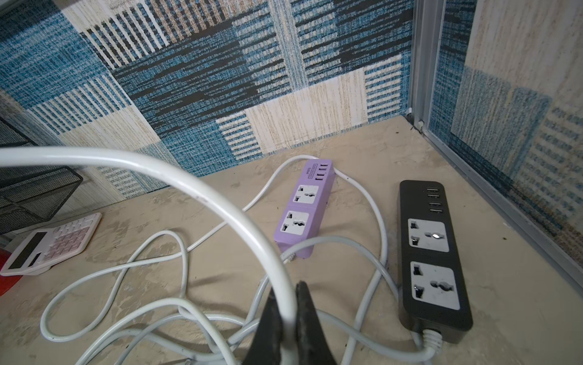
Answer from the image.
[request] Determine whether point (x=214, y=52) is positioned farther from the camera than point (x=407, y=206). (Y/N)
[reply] Y.
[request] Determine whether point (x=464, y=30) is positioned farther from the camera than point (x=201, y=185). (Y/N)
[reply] Y.
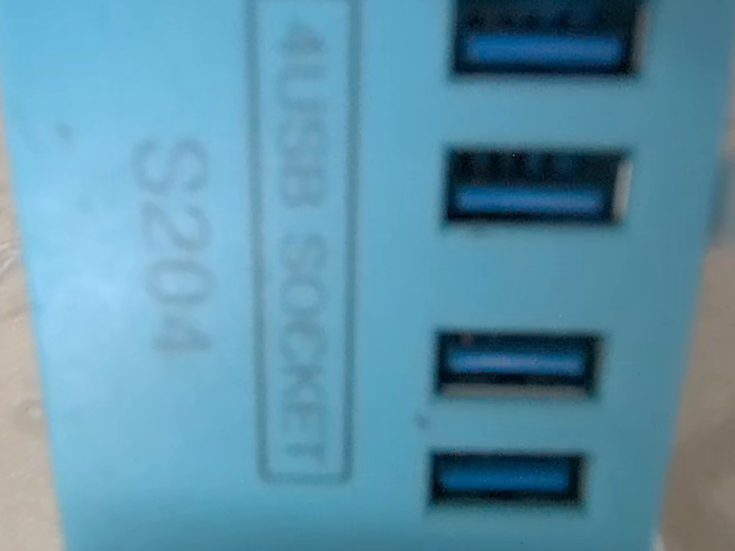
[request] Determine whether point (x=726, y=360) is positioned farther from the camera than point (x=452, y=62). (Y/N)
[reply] Y.
